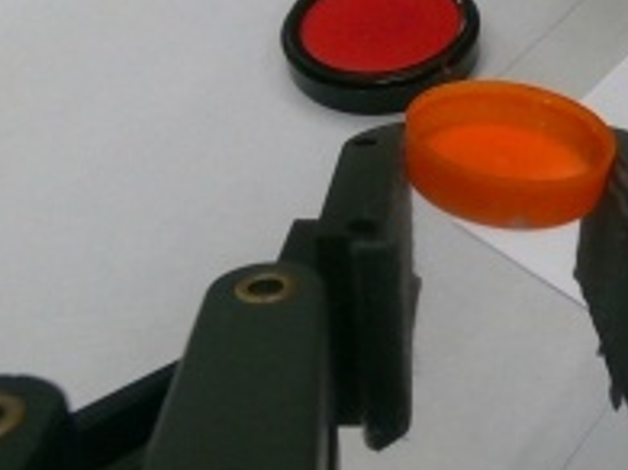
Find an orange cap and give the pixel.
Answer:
[510, 152]

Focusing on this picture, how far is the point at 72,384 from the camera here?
0.635 feet

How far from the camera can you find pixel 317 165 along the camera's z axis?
0.225 metres

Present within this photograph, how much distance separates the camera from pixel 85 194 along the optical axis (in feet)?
0.773

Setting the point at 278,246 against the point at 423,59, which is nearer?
the point at 278,246

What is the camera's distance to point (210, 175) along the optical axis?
0.231 m

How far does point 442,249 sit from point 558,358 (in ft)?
0.151

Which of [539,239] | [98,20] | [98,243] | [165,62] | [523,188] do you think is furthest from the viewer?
[98,20]

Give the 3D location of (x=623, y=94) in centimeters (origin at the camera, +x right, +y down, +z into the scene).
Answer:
(10.3, -4.7, 21.9)

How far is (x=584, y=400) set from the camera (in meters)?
0.161

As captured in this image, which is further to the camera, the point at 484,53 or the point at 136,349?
the point at 484,53

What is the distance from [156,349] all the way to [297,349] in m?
0.135

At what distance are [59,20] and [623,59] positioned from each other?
0.216m

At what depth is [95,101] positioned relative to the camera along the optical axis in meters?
0.263

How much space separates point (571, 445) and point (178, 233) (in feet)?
0.418

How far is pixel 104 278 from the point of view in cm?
21.3

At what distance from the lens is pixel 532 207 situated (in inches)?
3.02

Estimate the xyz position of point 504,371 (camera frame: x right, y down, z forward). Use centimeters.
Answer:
(4.8, 3.4, 17.0)
